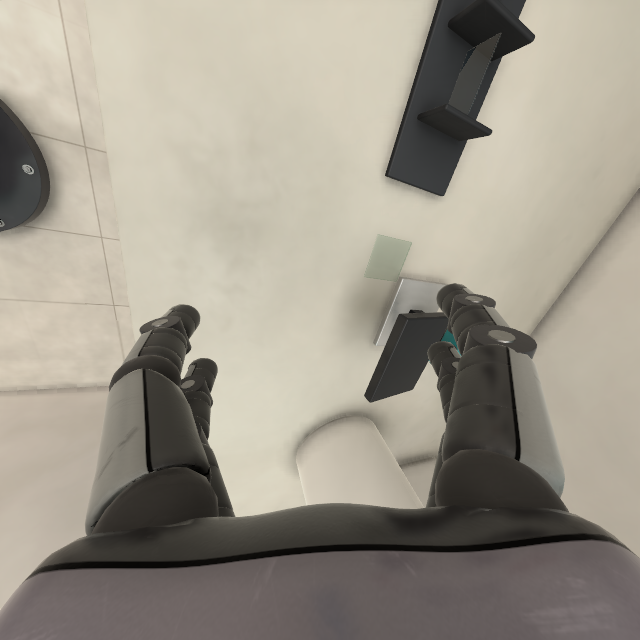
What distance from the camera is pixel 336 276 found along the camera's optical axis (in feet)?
1.00

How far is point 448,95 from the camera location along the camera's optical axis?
0.23m

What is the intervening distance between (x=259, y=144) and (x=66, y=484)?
1.30 metres

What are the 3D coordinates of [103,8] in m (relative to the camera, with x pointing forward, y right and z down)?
(0.151, -0.144, -0.207)

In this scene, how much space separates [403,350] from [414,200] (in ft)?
0.64

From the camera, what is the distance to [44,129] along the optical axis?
728mm

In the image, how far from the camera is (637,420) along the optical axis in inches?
15.92

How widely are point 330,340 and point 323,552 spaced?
33.1 cm

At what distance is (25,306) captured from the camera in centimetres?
93.2

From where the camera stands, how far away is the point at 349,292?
32.4cm

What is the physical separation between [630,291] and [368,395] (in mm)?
562

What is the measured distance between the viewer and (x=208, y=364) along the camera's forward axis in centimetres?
13.7

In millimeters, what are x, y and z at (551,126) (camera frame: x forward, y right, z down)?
(298, 303, -253)

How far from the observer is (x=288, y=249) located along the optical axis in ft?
0.88

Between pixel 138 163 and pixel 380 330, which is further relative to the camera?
pixel 380 330

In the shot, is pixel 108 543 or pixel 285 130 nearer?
pixel 108 543

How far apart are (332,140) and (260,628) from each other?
0.29 meters

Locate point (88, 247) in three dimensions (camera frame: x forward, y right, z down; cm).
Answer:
(90.5, -92.1, -28.8)

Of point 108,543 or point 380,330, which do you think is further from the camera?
point 380,330

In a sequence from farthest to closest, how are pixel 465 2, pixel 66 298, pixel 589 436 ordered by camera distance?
pixel 66 298, pixel 589 436, pixel 465 2

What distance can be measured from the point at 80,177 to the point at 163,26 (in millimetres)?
1020

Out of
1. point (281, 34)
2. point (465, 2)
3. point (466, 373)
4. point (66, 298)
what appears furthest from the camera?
point (66, 298)

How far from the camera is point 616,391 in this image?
1.402 feet
